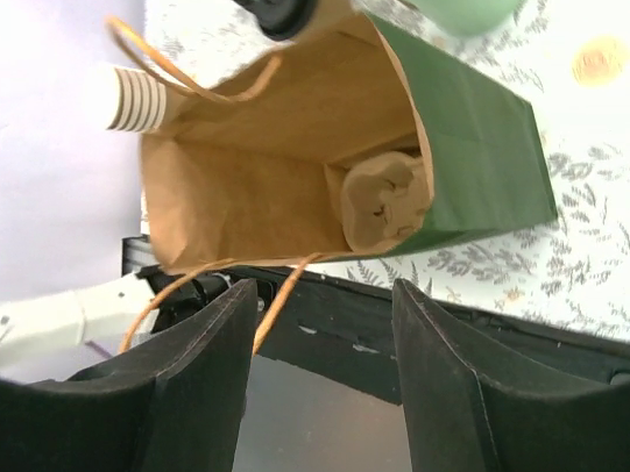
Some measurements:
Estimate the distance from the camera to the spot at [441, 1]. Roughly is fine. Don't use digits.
three hundred seventy-three millimetres
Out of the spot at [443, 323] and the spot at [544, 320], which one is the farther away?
the spot at [544, 320]
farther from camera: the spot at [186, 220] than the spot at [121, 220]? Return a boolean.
false
